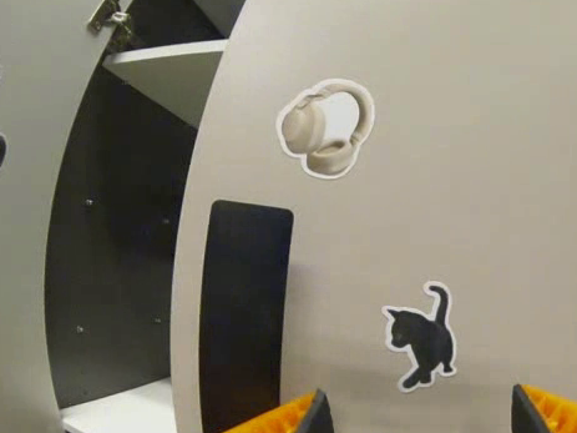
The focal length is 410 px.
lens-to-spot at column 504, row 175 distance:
193 mm.
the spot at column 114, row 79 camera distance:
434 mm.
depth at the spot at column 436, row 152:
203 mm.
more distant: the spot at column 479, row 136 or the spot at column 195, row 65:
The spot at column 195, row 65.
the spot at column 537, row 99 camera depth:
195 mm.
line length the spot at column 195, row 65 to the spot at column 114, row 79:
125 mm.
